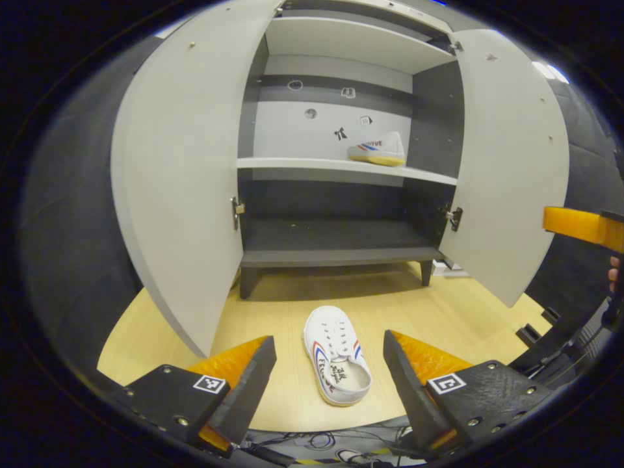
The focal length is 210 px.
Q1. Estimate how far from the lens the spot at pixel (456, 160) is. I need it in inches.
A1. Somewhere near 14.1 in.

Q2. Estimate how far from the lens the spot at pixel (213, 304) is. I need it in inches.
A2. Somewhere near 8.8 in.

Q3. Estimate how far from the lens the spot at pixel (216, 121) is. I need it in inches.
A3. Somewhere near 8.2 in.

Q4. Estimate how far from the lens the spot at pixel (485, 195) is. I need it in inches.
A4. Somewhere near 11.6 in.

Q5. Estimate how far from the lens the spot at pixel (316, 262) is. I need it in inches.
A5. Somewhere near 15.5 in.

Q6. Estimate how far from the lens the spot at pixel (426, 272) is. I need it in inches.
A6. Somewhere near 19.1 in.

